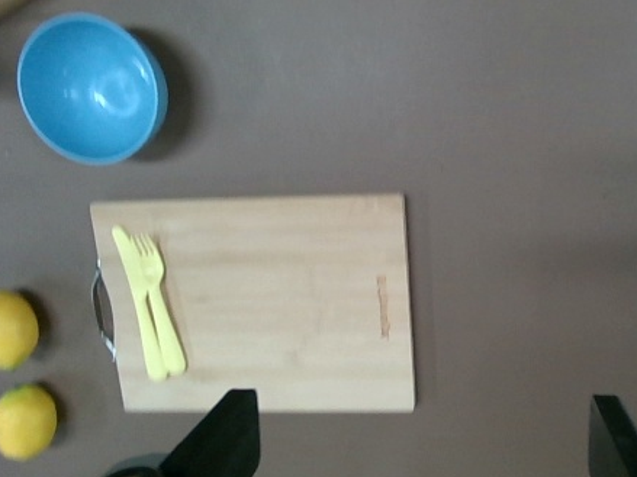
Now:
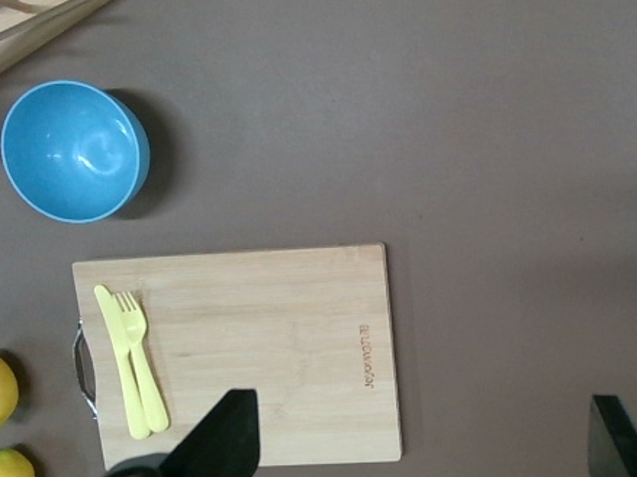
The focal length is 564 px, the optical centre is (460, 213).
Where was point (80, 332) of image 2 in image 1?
[98, 274]
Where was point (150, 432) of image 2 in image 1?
[167, 375]
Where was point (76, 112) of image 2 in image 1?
[93, 49]
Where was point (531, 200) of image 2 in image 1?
[555, 155]
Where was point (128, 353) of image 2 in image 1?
[146, 296]
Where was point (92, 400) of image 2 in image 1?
[110, 341]
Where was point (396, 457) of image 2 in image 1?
[409, 408]
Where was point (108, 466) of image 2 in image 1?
[126, 405]
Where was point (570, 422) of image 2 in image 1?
[584, 379]
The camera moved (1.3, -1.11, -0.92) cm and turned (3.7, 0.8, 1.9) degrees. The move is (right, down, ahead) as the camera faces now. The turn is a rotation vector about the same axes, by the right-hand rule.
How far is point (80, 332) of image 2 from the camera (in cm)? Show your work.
Match in image 1: (98, 274)
Lens distortion: small
Corrected for the turn = (98, 274) rotated by (-3.7, -0.8, -1.9) degrees = (86, 324)
Shift in y = 324 - 332 = -8 px, too small to triangulate
Depth by eye ~ 60.5 cm
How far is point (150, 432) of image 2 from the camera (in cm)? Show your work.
Match in image 1: (167, 375)
Lens distortion: small
Corrected for the turn = (167, 375) rotated by (-3.7, -0.8, -1.9) degrees = (157, 427)
Shift in x = 157 - 150 = 7 px, too small to triangulate
Depth by eye ~ 60.3 cm
